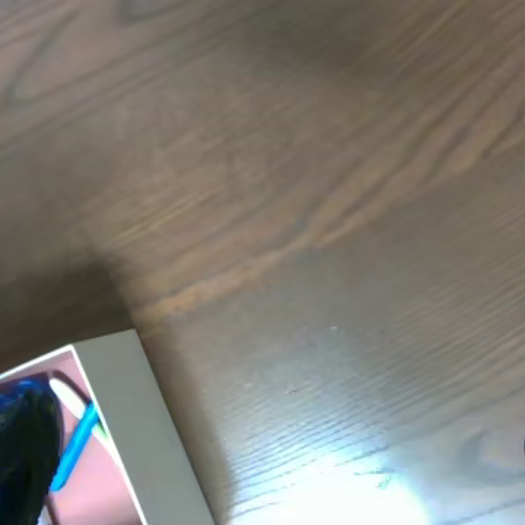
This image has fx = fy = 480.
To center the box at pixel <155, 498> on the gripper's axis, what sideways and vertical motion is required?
left by 95 millimetres, down by 211 millimetres
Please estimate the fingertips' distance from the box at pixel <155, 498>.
278 millimetres
